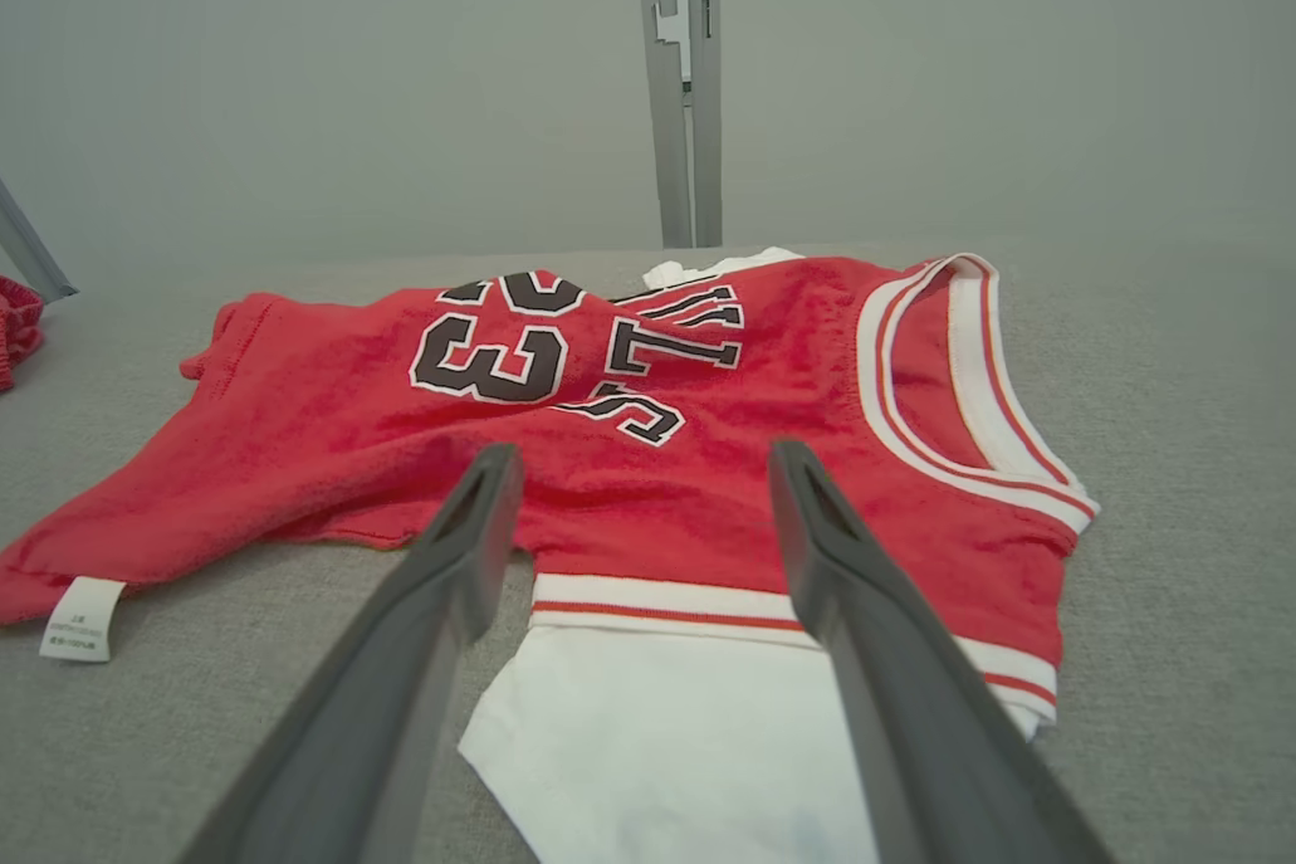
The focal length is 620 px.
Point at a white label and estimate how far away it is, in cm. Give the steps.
Pixel: (78, 623)
Endpoints: (73, 659), (89, 578)
Size in the image = √((89 - 73)² + (659 - 578)²) = 83 px
Real size ≈ 3.0 cm
Depth = focal length · real size / size in the image = 620 · 3.0 / 83 = 22.4 cm
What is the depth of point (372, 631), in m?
0.070
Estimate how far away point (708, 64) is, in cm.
65.0
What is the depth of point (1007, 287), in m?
0.366
